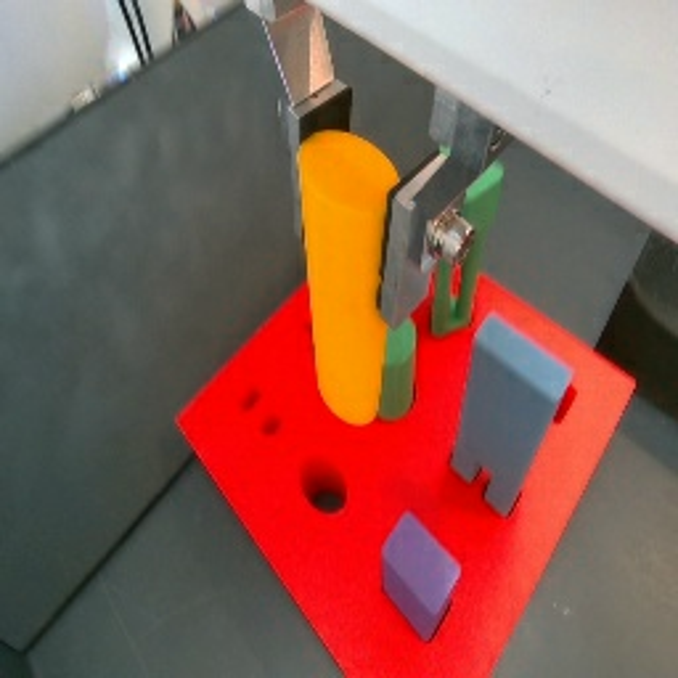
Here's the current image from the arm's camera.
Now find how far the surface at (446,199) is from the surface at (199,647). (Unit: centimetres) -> 27.7
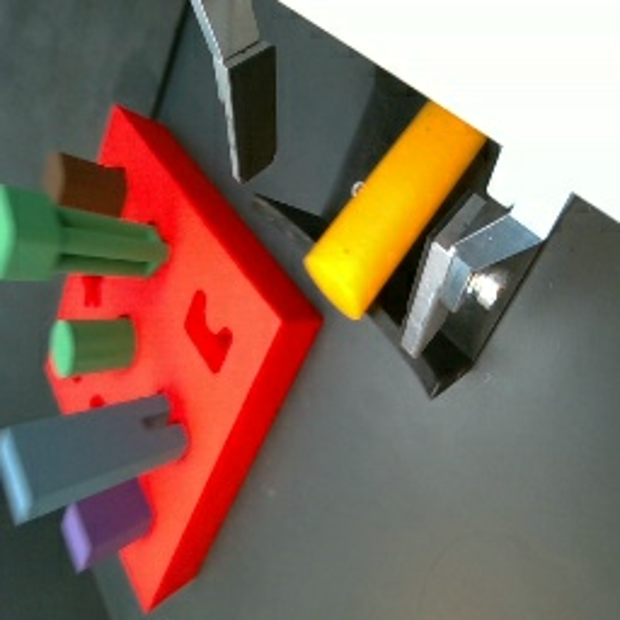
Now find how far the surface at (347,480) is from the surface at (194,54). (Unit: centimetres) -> 30.1
